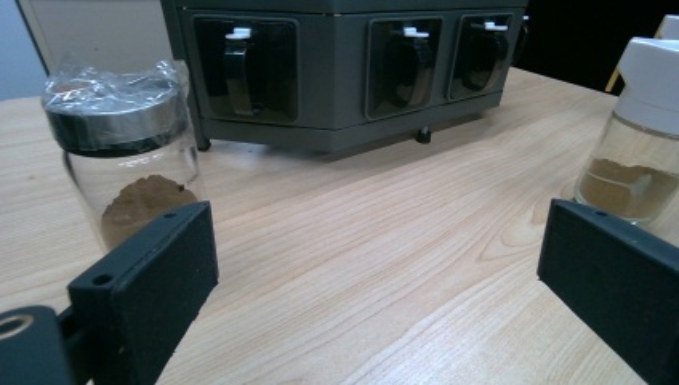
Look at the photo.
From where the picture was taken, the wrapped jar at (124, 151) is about 15.5 cm away.
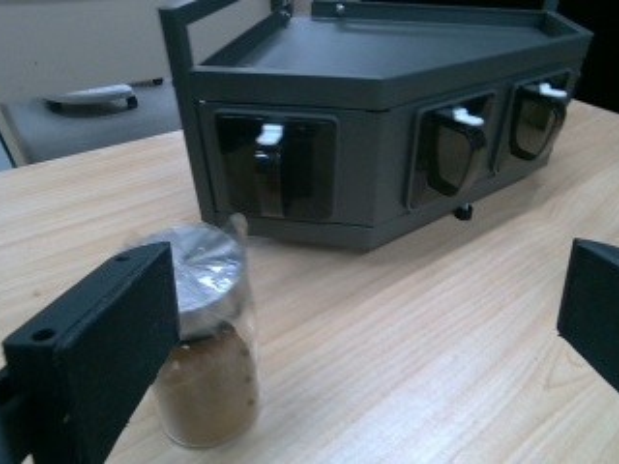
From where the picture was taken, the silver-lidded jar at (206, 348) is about 16.8 cm away.
